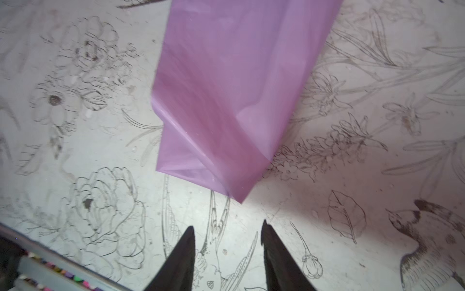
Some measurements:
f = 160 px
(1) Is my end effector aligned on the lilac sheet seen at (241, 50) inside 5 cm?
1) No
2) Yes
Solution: 1) No
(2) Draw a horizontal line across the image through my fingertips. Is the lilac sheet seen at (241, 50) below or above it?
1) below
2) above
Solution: 2) above
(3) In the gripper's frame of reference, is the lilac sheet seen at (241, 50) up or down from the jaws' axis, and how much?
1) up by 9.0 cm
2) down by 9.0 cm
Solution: 1) up by 9.0 cm
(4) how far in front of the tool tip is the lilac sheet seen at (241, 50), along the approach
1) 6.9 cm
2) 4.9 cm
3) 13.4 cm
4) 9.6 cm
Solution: 4) 9.6 cm
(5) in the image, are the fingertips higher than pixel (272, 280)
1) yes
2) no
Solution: 1) yes
